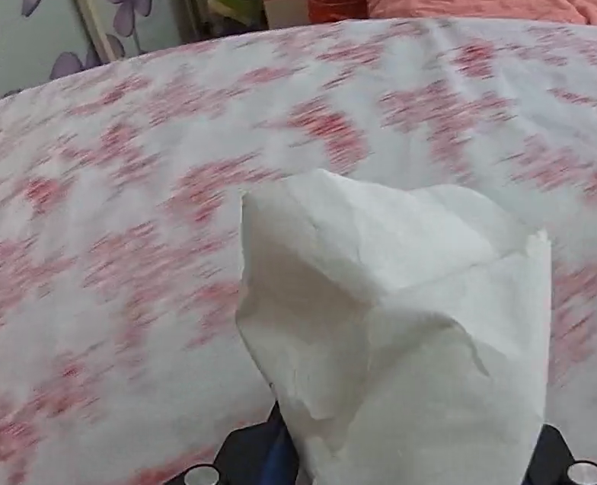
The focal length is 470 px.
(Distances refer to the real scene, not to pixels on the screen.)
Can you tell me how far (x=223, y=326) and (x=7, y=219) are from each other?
0.168 metres

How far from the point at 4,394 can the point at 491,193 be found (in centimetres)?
21.1

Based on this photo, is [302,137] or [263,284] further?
[302,137]

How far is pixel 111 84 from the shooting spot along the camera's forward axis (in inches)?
12.27

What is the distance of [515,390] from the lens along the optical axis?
0.248ft

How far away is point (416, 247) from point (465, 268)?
12mm

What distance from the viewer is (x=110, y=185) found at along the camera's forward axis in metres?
0.226

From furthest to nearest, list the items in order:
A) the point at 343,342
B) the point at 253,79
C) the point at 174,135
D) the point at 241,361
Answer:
the point at 253,79, the point at 174,135, the point at 241,361, the point at 343,342

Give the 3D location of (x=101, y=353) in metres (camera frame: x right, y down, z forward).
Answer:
(-0.074, 0.039, 0.159)

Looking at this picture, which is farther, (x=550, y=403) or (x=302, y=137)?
(x=302, y=137)

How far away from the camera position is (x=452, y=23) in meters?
0.274

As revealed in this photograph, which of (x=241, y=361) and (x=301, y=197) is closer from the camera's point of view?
(x=301, y=197)

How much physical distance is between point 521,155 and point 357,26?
166 millimetres

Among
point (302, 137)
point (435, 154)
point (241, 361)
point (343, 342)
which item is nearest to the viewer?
point (343, 342)

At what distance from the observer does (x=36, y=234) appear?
21.5 cm

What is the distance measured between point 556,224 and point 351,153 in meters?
0.091

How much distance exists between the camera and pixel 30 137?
29.4 cm

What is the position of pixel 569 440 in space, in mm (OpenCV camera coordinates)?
(73, 55, 105)

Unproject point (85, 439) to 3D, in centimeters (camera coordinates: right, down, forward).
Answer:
(-7.5, 6.3, 13.8)

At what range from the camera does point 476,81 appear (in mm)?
224

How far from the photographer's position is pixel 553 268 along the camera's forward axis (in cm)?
14.3

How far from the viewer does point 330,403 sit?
90mm

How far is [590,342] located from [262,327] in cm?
10.0
